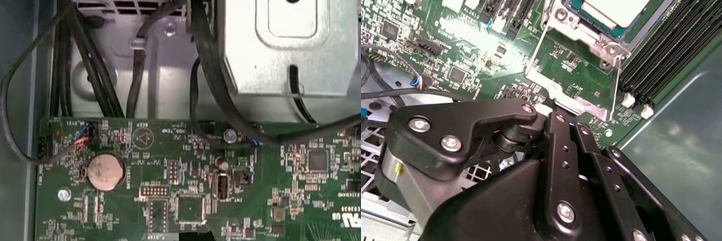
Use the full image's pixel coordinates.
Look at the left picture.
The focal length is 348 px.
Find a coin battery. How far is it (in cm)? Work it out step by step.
Pixel: (107, 169)
Opposite edges: (91, 184), (119, 158)
Size in pixels = √((119 - 91)² + (184 - 158)²) = 38 px
Real size ≈ 2.1 cm
Depth = focal length × real size / size in pixels = 348 × 2.1 / 38 = 19.2 cm
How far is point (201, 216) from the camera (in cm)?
19.9
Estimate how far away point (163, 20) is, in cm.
21.6
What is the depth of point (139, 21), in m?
0.22
